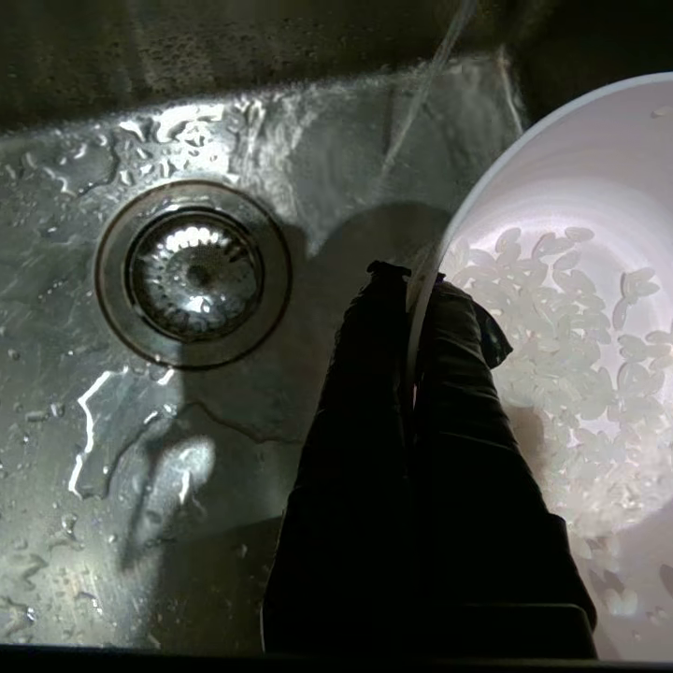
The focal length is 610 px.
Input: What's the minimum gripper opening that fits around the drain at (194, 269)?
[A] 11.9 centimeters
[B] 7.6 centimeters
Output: [A] 11.9 centimeters
